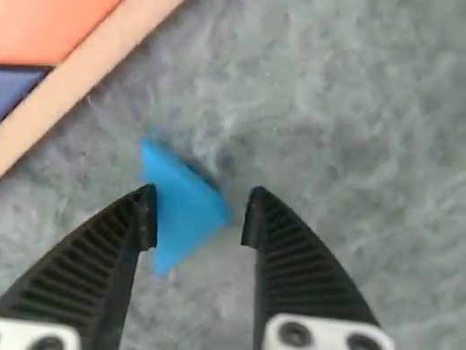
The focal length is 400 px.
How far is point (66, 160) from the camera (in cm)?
12.4
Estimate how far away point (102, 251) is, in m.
0.096
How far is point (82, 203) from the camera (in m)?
0.130
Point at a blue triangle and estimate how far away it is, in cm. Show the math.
Location: (180, 212)
Edges: (157, 205), (221, 197)
Apparent span = sqrt((221 - 157)^2 + (205 - 197)^2) = 64 px
True span ≈ 2.0 cm
Depth = focal length * true span / apparent span = 400 * 2.0 / 64 = 12.5 cm
